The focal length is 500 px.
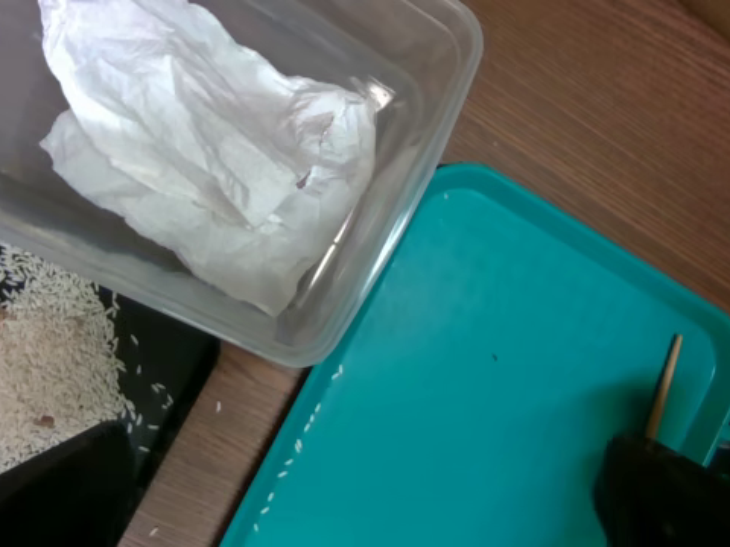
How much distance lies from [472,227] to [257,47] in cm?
18.1

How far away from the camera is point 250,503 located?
31.9cm

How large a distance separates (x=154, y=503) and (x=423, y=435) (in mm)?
180

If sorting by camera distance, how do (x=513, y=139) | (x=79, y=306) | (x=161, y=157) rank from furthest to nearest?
(x=513, y=139) → (x=79, y=306) → (x=161, y=157)

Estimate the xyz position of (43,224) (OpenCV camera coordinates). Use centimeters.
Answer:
(-18.1, -2.8, 27.9)

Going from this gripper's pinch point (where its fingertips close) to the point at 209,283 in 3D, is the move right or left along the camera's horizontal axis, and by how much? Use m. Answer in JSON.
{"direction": "left", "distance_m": 0.092}

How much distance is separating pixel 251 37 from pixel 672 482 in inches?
12.44

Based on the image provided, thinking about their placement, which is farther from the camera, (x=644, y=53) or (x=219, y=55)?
(x=644, y=53)

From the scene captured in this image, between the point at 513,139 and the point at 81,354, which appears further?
the point at 513,139

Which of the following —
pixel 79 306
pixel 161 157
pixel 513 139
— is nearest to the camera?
pixel 161 157

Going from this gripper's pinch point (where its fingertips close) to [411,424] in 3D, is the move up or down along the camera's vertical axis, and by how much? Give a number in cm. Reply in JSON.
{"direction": "down", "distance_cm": 7.0}

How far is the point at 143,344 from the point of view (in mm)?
304

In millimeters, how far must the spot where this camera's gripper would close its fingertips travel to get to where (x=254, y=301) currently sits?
210

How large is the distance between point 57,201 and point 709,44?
472 millimetres

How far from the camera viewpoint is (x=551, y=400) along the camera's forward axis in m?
0.358

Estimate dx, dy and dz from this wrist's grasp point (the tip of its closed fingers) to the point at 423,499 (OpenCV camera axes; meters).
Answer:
(0.041, 0.124, 0.249)

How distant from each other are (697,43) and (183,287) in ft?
1.349

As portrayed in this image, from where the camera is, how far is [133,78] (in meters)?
0.249

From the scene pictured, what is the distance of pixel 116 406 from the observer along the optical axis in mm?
302

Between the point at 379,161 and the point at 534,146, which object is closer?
the point at 379,161

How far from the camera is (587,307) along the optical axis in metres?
0.360

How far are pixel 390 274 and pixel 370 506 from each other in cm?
16.0

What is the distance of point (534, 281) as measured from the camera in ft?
1.152

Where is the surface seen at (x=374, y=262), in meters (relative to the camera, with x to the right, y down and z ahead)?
(0.005, -0.005, 0.230)

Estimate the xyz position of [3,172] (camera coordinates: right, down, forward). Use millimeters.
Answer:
(-209, -58, 285)

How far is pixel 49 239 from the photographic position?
26.9 centimetres

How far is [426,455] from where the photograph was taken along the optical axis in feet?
1.123
